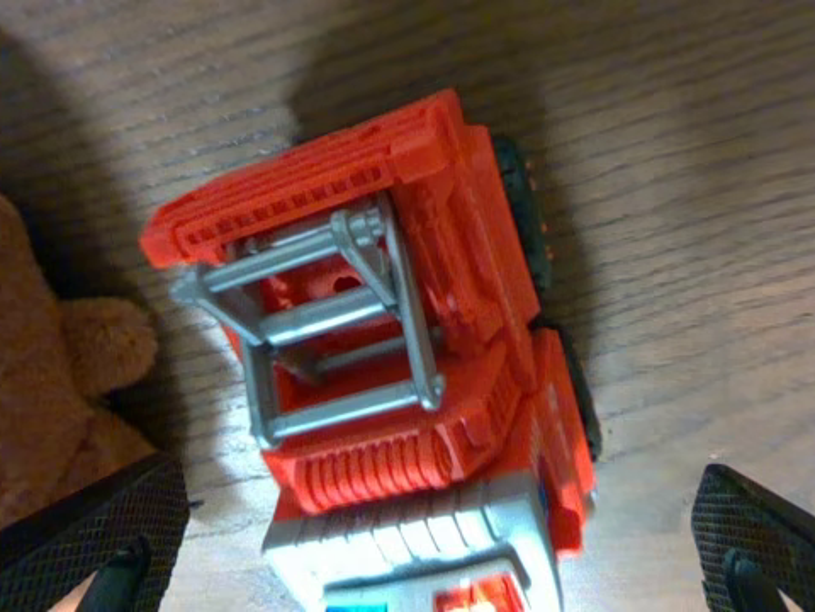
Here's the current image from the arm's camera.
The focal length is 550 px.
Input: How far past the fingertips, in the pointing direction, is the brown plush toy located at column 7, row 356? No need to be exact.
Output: Roughly 2 cm.
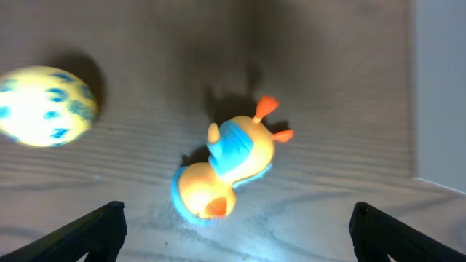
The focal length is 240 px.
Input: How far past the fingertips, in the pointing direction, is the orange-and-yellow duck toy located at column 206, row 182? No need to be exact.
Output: Roughly 8 cm.
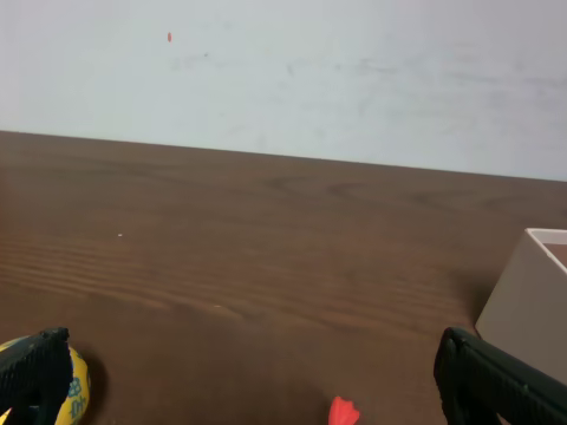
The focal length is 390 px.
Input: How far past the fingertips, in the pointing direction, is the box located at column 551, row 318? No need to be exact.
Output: Roughly 11 cm.
